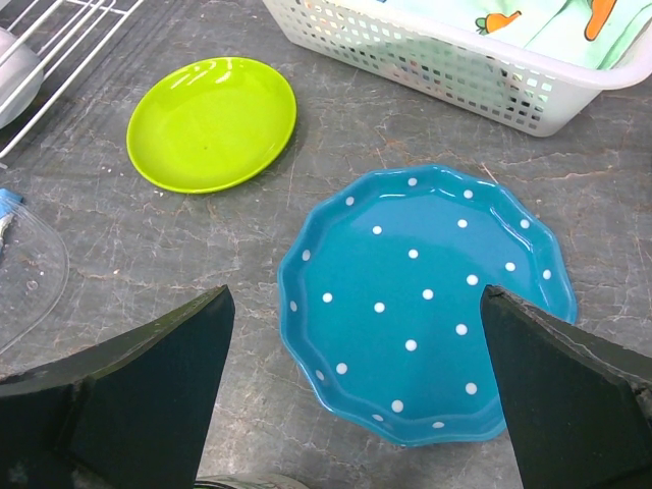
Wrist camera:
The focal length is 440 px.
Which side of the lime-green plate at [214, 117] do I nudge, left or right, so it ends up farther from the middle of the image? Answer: right
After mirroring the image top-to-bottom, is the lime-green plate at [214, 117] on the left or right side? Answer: left
